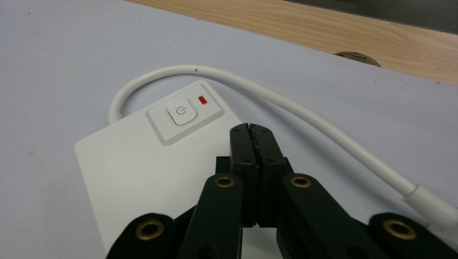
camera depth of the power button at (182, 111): 13.1 centimetres.
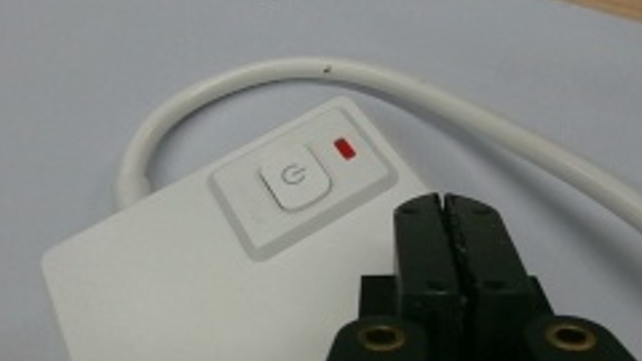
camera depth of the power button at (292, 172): 13.7 centimetres.
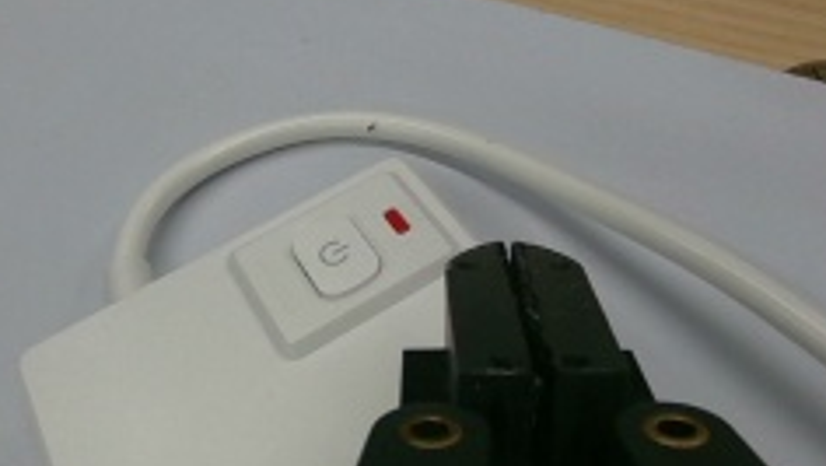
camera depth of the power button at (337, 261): 14.4 centimetres.
